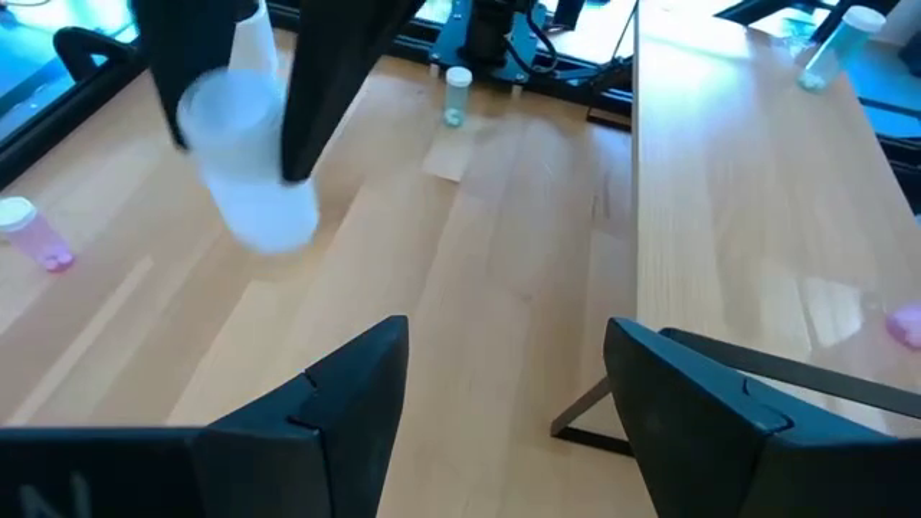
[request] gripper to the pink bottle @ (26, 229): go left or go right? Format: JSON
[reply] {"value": "left"}
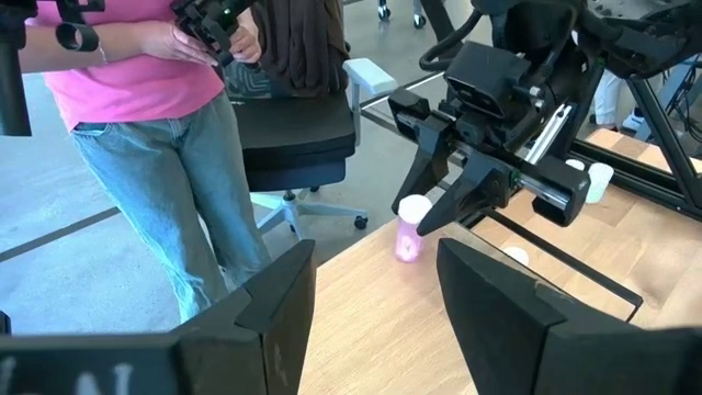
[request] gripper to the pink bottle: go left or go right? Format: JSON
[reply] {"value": "right"}
